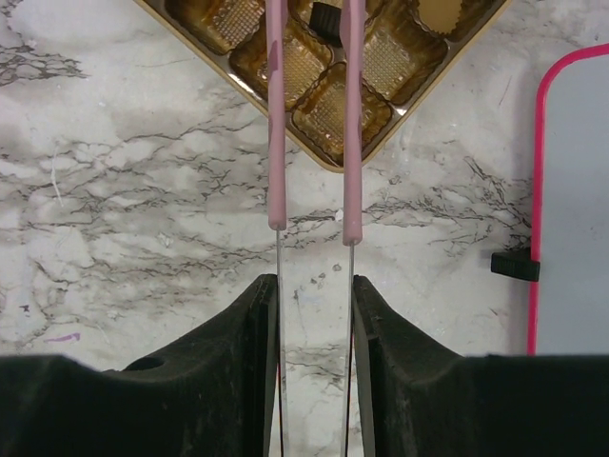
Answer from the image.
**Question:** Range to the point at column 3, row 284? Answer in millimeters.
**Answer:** 304 mm

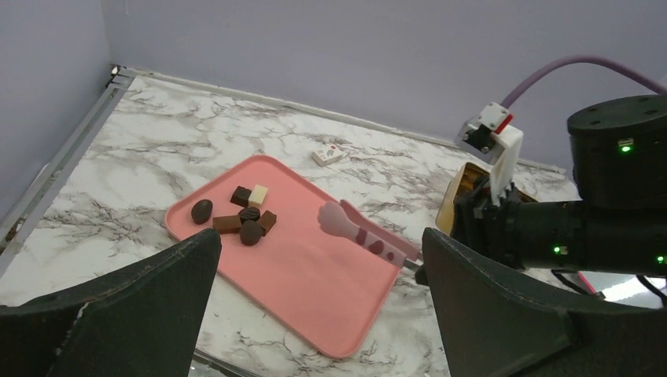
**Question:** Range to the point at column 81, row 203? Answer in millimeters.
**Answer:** 433 mm

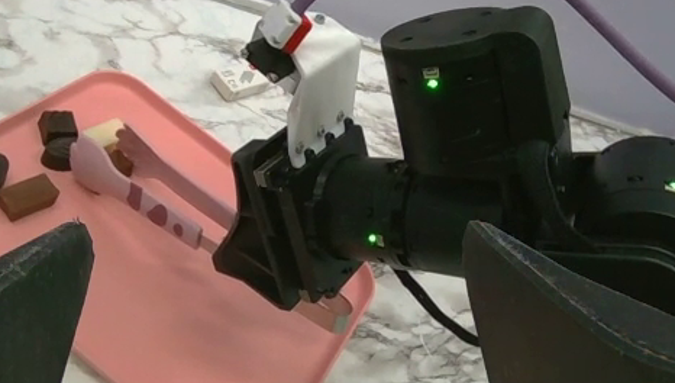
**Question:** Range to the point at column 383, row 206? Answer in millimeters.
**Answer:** 312 mm

